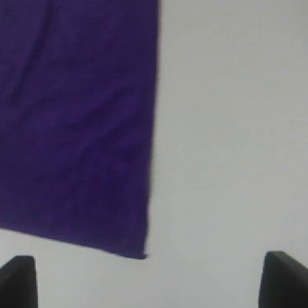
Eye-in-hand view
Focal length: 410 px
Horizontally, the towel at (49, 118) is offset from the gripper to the left.
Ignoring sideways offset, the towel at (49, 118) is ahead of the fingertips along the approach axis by 0.321 metres.
